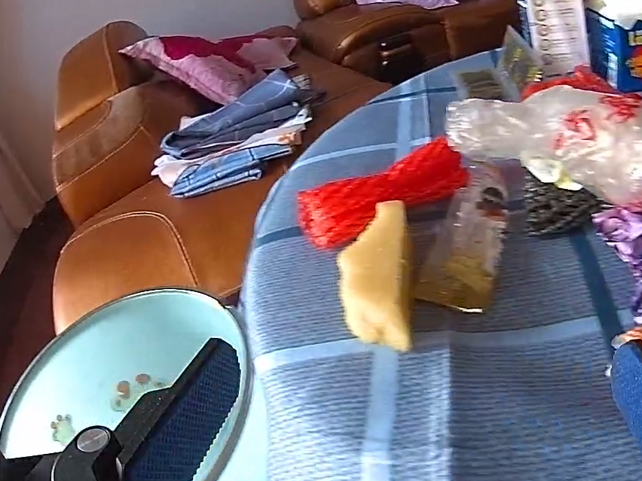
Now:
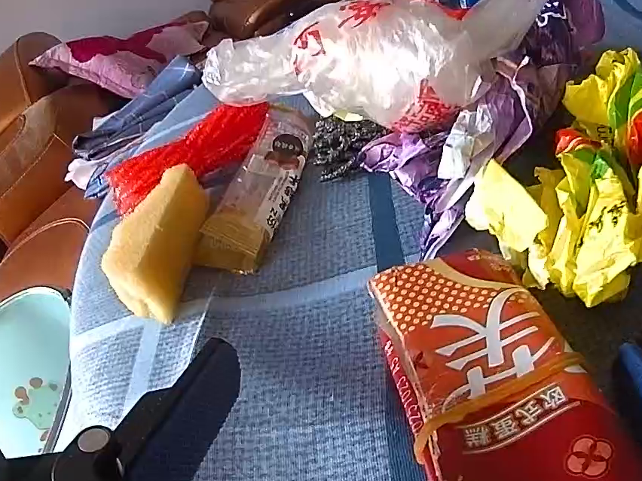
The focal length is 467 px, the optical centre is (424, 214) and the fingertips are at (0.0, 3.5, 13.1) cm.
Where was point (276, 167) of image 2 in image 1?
[486, 217]
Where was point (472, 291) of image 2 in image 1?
out of view
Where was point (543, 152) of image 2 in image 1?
out of view
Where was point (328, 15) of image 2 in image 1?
[591, 105]
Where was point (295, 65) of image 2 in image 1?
[556, 140]
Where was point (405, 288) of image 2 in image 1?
out of view
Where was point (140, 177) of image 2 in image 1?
[342, 204]
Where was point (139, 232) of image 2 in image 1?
[379, 263]
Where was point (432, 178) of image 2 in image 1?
out of view
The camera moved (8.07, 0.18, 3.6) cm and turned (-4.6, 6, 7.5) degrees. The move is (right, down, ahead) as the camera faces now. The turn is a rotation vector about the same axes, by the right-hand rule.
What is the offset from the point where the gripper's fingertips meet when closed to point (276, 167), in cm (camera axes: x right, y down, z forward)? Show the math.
Same point in image 1: (486, 217)
Lens distortion: small
With the camera's turn undone = (486, 217) rotated by (4.6, -6, -7.5) degrees = (434, 175)
Disparity in x = 434 − 276 = 158 px
Pixels from centre = 434 − 424 = 10 px
Depth = (focal length × move right − pixels from centre × move ahead) / disparity = (467 × 8.07 − 10 × 3.6) / 158 = (3768.69 − 36) / 158 = 3732.69 / 158 = 23.6 cm
Right of the camera ≈ -7.8 cm
Down from the camera ≈ -2.4 cm
From the fingertips = (right, down, depth) − fingertips = (-7.8, -2.4, 23.6) − (0.0, 3.5, 13.1) = (-7.8, -5.9, 10.5) cm
Between the fingers? no
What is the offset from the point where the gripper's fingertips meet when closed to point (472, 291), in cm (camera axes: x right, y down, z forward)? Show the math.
Same point in image 1: out of view, so can't triangulate
Estimated depth ≈ 12.3 cm
Right of the camera = (x − centre x) × depth / focal length = (472 − 424) × 12.3 / 467 = 1.3 cm
Down from the camera = (y − centre y) × depth / focal length = (291 − 214) × 12.3 / 467 = 2.0 cm
From the fingertips = (right, down, depth) − fingertips = (1.3, 2.0, 12.3) − (0.0, 3.5, 13.1) = (1.3, -1.5, -0.8) cm
Between the fingers? maybe
